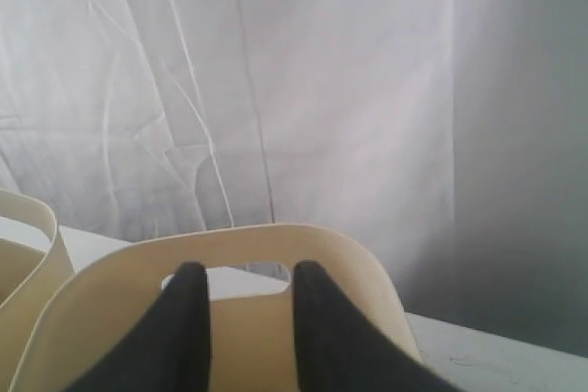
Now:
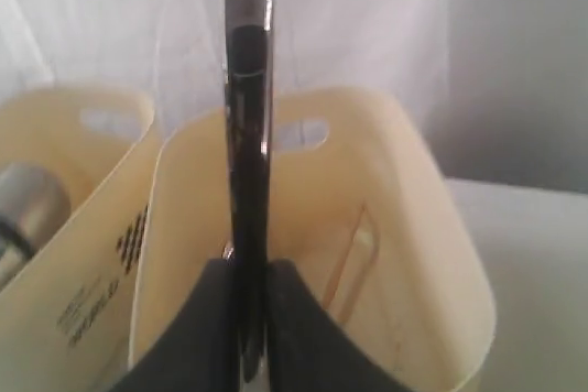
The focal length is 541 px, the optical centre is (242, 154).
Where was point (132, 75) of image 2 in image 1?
[79, 149]
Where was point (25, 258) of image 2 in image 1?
out of view
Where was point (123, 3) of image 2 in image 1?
[66, 69]
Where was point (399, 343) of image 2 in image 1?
out of view
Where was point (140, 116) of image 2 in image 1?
[43, 235]
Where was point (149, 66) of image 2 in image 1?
[97, 141]
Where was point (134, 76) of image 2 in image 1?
[81, 150]
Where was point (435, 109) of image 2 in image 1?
[437, 230]
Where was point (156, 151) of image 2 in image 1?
[53, 292]
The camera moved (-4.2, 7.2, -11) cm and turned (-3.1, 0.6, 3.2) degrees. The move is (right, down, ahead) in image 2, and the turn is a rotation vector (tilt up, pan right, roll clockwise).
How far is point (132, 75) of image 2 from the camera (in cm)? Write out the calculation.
In image 1: (79, 149)
Lens distortion: small
Corrected for the turn = (79, 149) rotated by (3.1, -0.6, -3.2) degrees = (72, 129)
Disparity in x = 72 - 132 = -60 px
Pixels from centre = 72 - 242 = -170 px
Depth = (focal length × move right - pixels from centre × move ahead) / disparity = (541 × (-4.2) - (-170) × (-11)) / (-60) = (-2272.2 - 1870) / (-60) = -4142.2 / (-60) = 69.0 cm
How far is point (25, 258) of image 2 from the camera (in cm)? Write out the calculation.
In image 1: out of view, so can't triangulate
Estimated depth ≈ 39.2 cm
